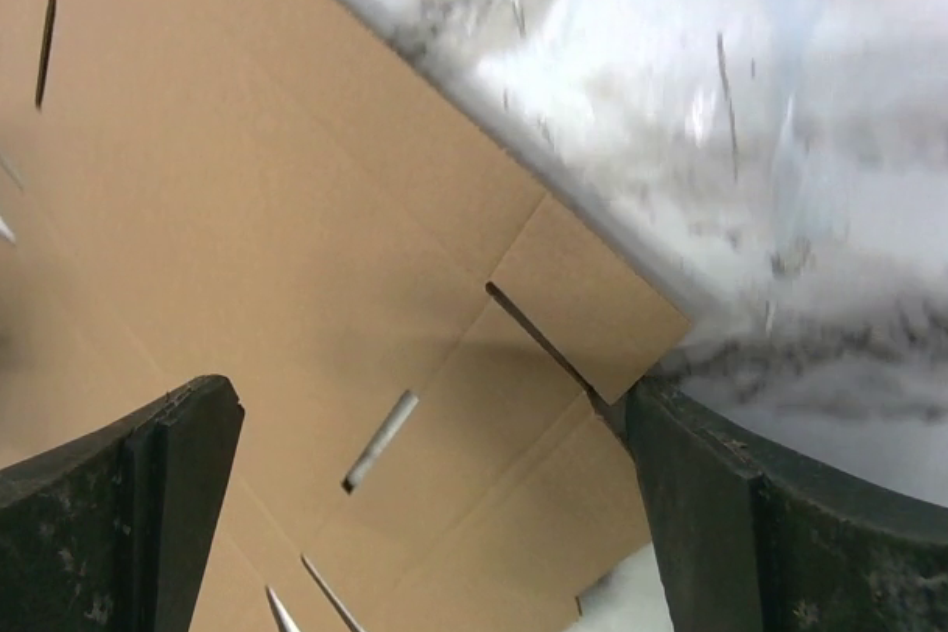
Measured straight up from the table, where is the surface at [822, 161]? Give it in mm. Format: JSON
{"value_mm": 0}
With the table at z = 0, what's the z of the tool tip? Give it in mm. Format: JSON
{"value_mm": 29}
